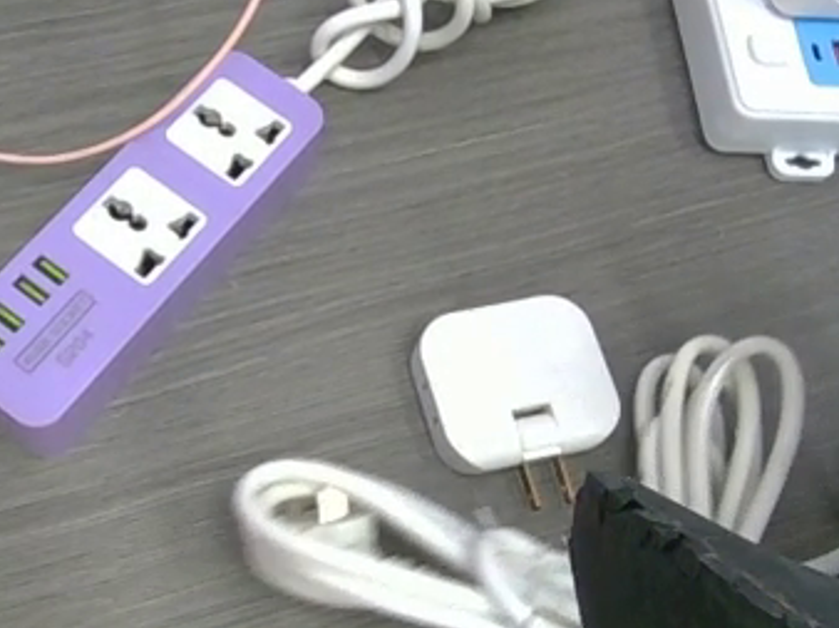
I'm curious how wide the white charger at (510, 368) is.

around 69 mm

